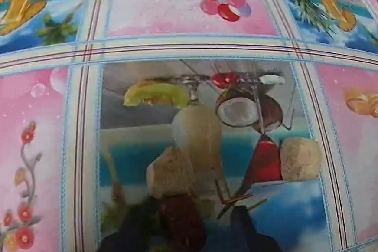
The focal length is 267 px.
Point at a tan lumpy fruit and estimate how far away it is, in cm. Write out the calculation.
Pixel: (169, 171)
Endpoints: (145, 175), (190, 168)
Size in the image = √((190 - 145)² + (175 - 168)²) = 46 px
True size ≈ 2.3 cm
Distance from the camera = focal length × true size / size in the image = 267 × 2.3 / 46 = 13.3 cm
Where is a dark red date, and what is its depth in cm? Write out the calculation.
Pixel: (183, 223)
Endpoints: (162, 228), (203, 219)
Size in the image = √((203 - 162)² + (228 - 219)²) = 42 px
True size ≈ 2.1 cm
Distance from the camera = focal length × true size / size in the image = 267 × 2.1 / 42 = 13.4 cm
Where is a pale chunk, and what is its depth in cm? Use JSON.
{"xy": [299, 157], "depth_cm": 12.8}
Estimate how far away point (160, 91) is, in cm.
15.2
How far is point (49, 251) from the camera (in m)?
0.12
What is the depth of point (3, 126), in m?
0.14
